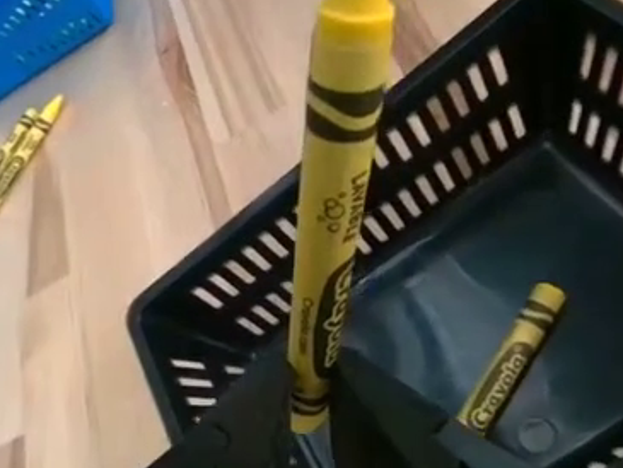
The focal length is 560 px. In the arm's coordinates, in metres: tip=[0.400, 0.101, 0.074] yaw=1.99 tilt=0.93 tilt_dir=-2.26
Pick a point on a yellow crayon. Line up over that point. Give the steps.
Yellow crayon: pixel (325, 190)
Spot straight below the gripper: (428, 427)
Offset right in the image ≈ 0.021 m (measured parallel to the ground, though from here the point appears left of the landing spot)
Offset up in the image ≈ 0.013 m
Image right, in the arm's axes = (cos(yaw), sin(yaw)) = (cos(1.99), sin(1.99)) = (-0.407, 0.913)
Image up, in the arm's axes = (-sin(yaw), cos(yaw)) = (-0.913, -0.407)
Move = offset right · image right + offset up · image up = 0.021 · (-0.407, 0.913) + 0.013 · (-0.913, -0.407) = (-0.020, 0.014) m
New position = tip + move = (0.400, 0.101) + (-0.020, 0.014) = (0.380, 0.115) m
Distance to move = √((-0.020)² + 0.014²) = 0.024 m
Already lined up (within 0.02 m)? 0.024 ≥ 0.02, so no
